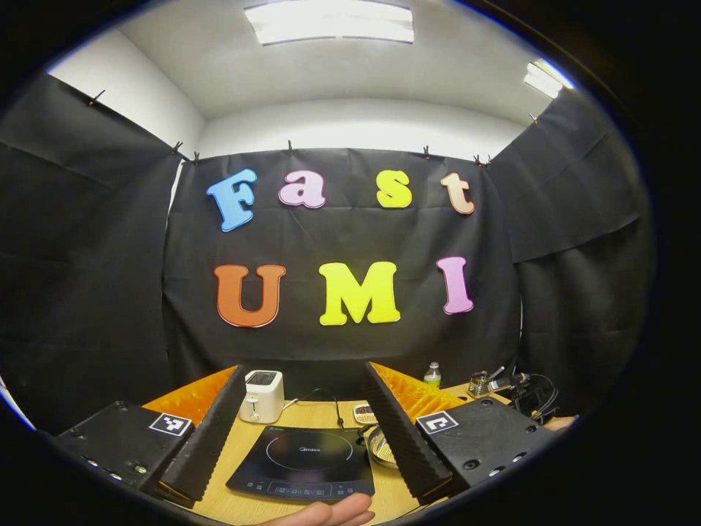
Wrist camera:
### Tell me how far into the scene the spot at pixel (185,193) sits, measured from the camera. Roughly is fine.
36 inches.

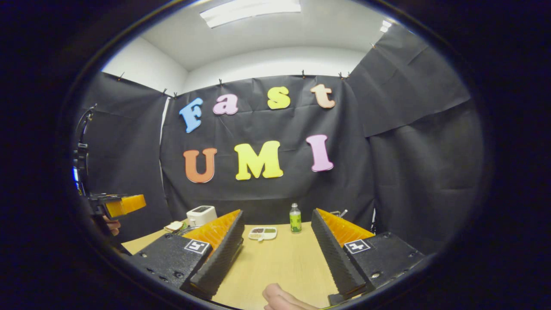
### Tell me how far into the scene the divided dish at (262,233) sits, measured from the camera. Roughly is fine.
28 inches.

